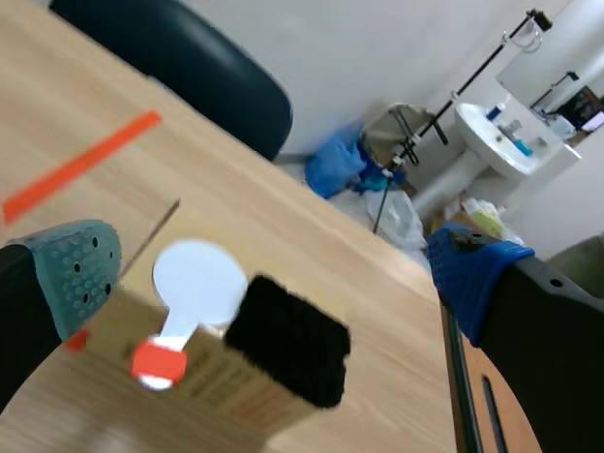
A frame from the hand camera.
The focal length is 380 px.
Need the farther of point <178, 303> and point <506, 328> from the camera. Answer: point <178, 303>
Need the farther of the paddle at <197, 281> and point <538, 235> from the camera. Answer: point <538, 235>
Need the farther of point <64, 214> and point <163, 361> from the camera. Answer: point <64, 214>
